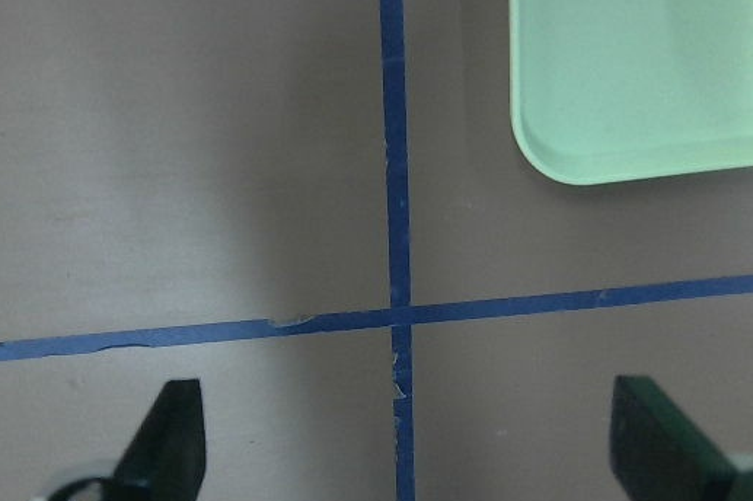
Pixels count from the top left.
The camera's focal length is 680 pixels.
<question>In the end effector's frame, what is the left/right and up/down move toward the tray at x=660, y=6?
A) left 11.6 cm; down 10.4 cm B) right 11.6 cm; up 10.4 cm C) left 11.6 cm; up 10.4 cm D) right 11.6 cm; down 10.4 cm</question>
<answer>B</answer>
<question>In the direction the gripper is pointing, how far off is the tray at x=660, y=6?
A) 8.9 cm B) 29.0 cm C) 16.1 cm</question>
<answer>C</answer>
